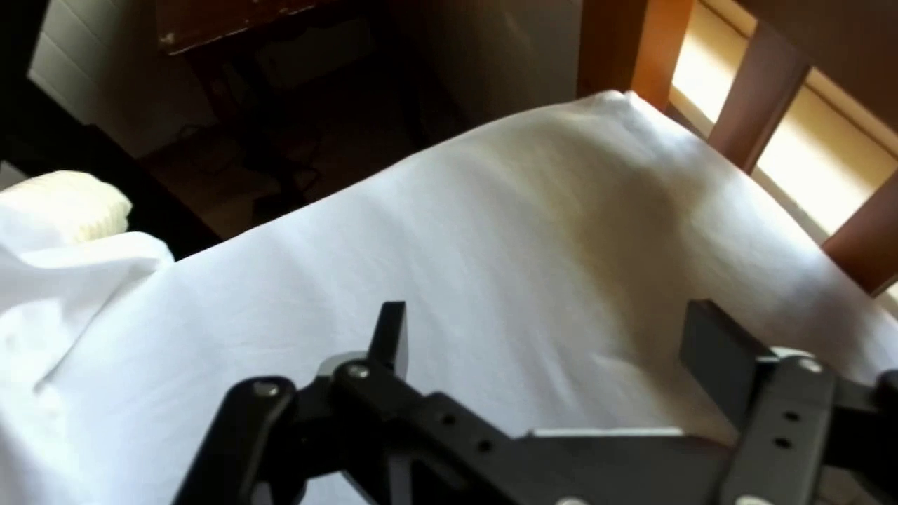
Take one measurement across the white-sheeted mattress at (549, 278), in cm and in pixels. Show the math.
Actual size ~ 37.8 cm
Opposite edges: (85, 334), (817, 247)
Apparent size = sqrt((817 - 85)**2 + (334 - 247)**2) = 737 px
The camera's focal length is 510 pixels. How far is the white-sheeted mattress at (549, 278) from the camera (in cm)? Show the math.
Distance = focal length * actual size / apparent size = 510 * 37.8 / 737 = 26.2 cm
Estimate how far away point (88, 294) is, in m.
0.283
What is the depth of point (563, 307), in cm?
24.8
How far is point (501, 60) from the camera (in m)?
0.923
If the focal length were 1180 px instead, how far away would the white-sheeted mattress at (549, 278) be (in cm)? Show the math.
Distance = focal length * actual size / apparent size = 1180 * 37.8 / 737 = 60.5 cm
